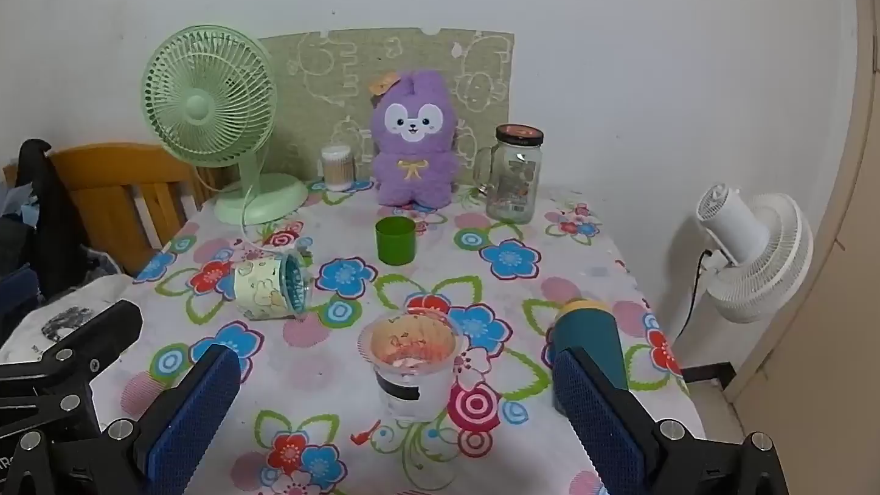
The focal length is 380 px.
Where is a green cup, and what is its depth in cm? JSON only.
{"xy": [398, 230], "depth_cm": 49.4}
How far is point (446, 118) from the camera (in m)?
0.57
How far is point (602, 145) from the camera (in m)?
0.62
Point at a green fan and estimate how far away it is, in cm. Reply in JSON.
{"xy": [208, 84], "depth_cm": 41.9}
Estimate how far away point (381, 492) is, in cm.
23.9
